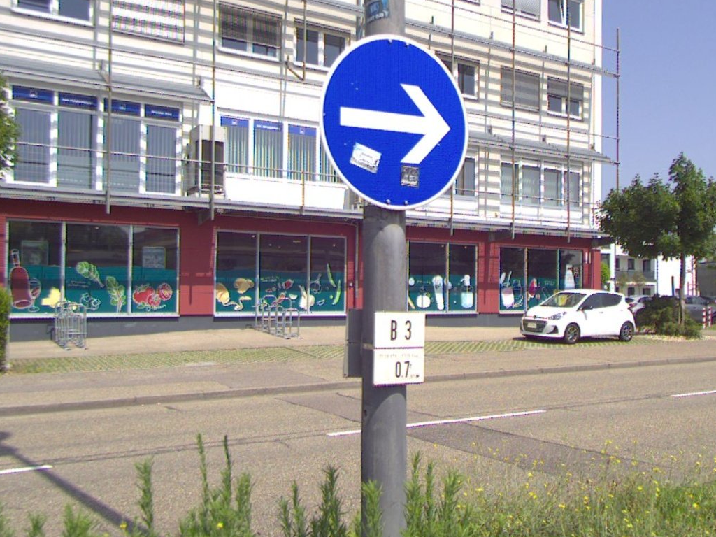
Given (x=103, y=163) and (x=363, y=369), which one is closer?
(x=363, y=369)

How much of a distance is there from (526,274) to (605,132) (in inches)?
242

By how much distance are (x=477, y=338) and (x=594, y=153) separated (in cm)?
1141

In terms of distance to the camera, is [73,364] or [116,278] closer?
[73,364]

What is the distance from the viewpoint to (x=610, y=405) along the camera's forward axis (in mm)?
8956

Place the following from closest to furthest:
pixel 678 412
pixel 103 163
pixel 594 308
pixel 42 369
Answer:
1. pixel 678 412
2. pixel 42 369
3. pixel 103 163
4. pixel 594 308

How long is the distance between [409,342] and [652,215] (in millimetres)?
10092

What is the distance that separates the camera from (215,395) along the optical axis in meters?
10.3

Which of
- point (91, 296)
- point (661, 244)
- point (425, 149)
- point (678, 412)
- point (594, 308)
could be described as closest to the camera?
point (425, 149)

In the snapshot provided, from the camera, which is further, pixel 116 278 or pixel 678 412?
pixel 116 278

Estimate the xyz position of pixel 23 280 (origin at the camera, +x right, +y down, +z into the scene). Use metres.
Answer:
(-8.50, 0.30, 17.52)

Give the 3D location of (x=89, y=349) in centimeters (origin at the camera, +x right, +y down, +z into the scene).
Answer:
(-578, 167, 1479)

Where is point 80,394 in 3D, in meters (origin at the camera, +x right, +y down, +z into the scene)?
(-3.94, 1.71, 9.75)

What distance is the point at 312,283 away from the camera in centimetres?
2167

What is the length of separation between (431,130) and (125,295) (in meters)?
17.6

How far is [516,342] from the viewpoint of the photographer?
18043 mm

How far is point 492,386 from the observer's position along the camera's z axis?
1094 centimetres

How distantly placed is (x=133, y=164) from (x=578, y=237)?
17416 mm

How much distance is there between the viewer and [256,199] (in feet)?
63.8

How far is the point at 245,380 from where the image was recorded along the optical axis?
36.3ft

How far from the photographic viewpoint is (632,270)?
208 feet

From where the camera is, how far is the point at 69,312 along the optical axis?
1779cm

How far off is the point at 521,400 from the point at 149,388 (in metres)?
5.38
